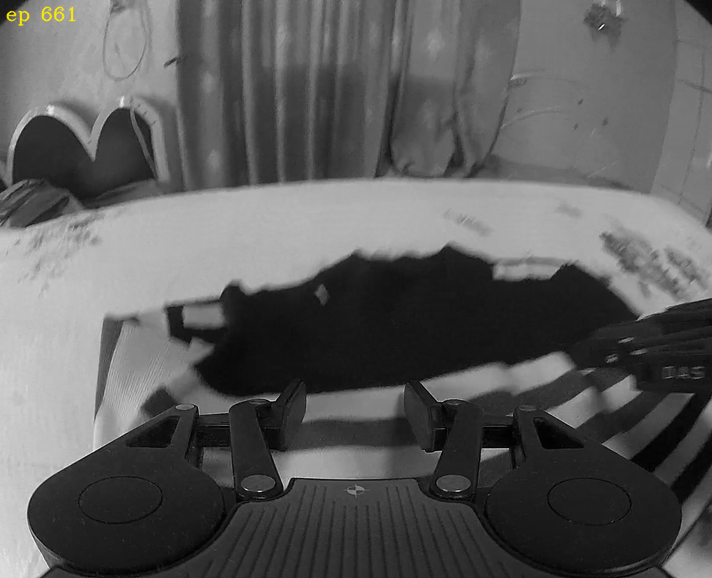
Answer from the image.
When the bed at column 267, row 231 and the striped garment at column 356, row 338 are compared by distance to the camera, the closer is the striped garment.
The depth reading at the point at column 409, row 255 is 29.3cm.
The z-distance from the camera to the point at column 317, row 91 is 113.4cm.
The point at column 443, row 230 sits 33.9cm from the camera.
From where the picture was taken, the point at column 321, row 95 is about 114.7cm away.
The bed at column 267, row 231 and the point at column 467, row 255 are 19.5cm apart.
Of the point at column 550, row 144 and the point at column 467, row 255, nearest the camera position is the point at column 467, row 255.
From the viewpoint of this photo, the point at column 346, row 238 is 31.5cm away.
